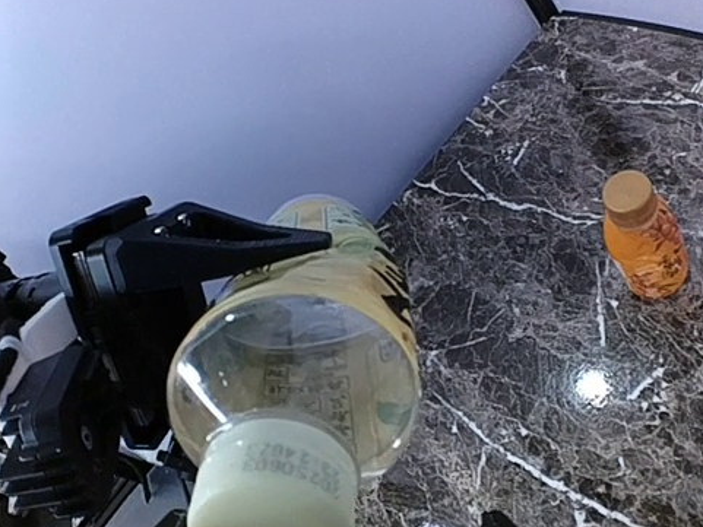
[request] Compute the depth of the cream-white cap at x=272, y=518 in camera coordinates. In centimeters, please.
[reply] about 7.4 centimeters
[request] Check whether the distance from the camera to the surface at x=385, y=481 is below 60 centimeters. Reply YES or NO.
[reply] YES
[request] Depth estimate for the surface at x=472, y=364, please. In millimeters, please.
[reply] about 475 millimeters
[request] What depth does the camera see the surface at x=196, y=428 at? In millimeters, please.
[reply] about 111 millimeters
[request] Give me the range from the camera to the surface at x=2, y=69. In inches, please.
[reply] about 17.2 inches
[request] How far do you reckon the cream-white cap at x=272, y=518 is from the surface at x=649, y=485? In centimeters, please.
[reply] about 35.7 centimeters
